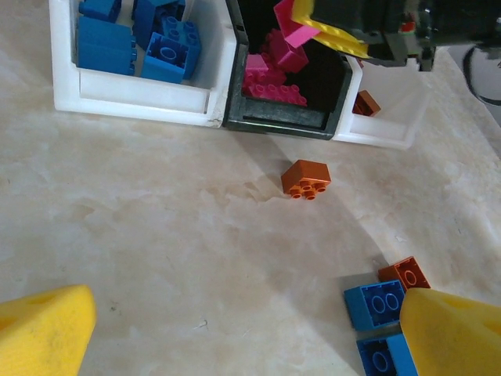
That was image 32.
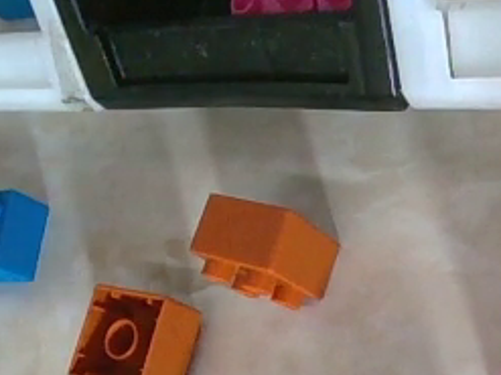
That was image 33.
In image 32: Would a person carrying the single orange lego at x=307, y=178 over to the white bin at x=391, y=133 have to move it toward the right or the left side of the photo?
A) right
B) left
A
